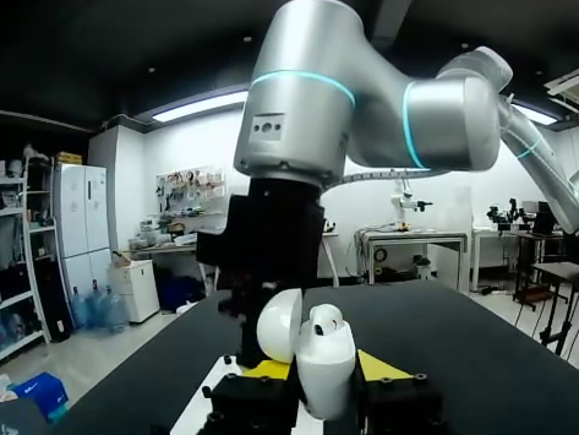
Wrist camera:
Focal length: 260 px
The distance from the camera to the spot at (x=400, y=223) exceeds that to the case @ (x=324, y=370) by 2.443 m.
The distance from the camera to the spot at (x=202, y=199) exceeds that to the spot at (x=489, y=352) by 3.090 m.
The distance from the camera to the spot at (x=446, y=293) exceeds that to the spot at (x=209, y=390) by 0.293 m.
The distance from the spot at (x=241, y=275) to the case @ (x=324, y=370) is 0.113 m.
